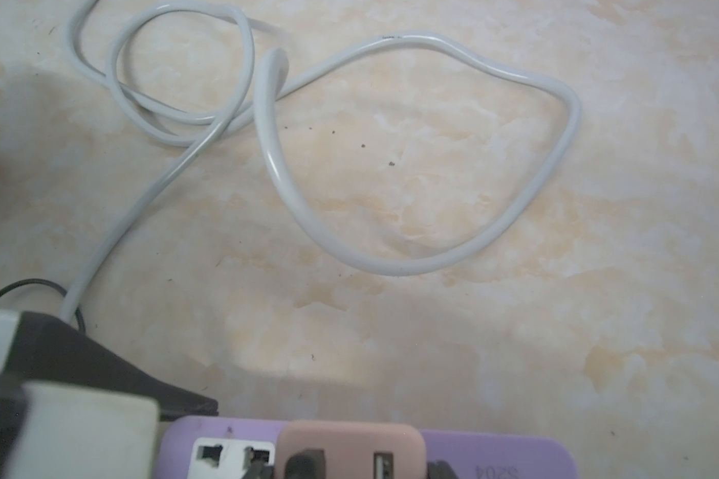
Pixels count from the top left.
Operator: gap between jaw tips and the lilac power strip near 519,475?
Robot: Roughly 5.9 cm.
